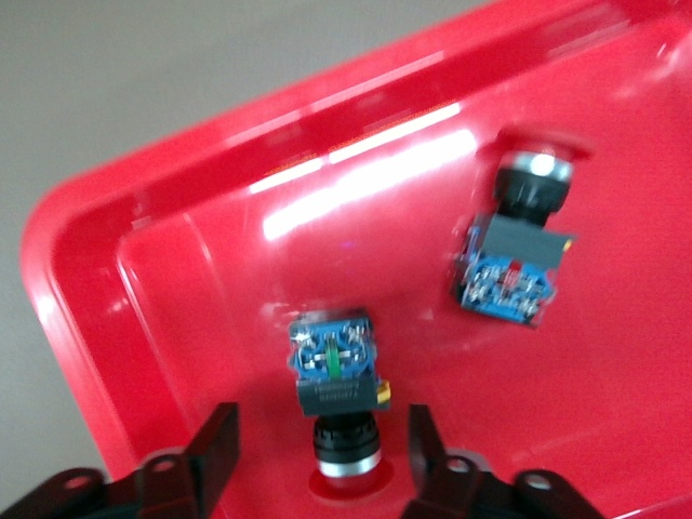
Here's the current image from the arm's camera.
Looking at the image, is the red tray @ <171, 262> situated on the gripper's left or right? left
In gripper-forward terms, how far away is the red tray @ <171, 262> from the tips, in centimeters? 3.8 centimeters
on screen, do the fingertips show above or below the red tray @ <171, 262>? below
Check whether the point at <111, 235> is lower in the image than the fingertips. no
